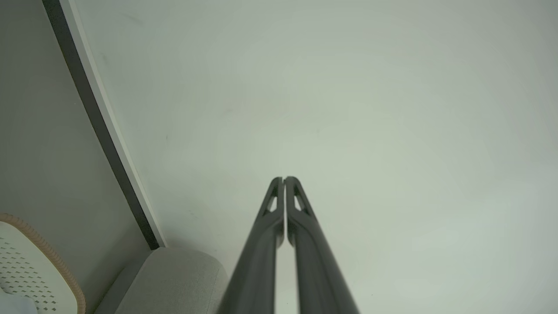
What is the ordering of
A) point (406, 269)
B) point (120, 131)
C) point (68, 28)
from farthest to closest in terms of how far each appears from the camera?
point (406, 269)
point (120, 131)
point (68, 28)

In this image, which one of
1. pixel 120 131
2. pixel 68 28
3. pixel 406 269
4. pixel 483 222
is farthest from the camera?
pixel 406 269

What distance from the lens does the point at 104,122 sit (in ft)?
1.839

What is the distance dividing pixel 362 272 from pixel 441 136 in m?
0.627

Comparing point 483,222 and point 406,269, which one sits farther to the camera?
point 406,269

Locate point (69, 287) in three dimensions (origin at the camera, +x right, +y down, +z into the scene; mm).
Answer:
(-378, 219, 358)

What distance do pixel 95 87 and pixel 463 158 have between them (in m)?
1.026

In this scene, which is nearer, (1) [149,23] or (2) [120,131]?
(1) [149,23]

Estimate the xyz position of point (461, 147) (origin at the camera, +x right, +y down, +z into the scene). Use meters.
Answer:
(0.520, -0.053, 0.594)

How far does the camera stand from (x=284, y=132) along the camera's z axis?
582mm

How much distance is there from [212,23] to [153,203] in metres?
0.585

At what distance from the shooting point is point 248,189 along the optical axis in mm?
680

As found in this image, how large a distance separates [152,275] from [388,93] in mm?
822

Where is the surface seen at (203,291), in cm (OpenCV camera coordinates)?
(-21.4, 35.6, 59.2)

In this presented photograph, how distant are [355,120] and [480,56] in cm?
31.8

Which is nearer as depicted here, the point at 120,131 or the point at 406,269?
the point at 120,131

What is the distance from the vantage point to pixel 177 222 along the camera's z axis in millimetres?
762

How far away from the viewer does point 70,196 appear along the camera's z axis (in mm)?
509

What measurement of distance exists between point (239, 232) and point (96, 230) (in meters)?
0.426

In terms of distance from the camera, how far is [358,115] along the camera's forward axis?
557 mm

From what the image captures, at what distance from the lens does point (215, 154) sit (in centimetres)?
61.8

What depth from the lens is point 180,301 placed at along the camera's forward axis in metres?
0.551

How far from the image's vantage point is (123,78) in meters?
0.513
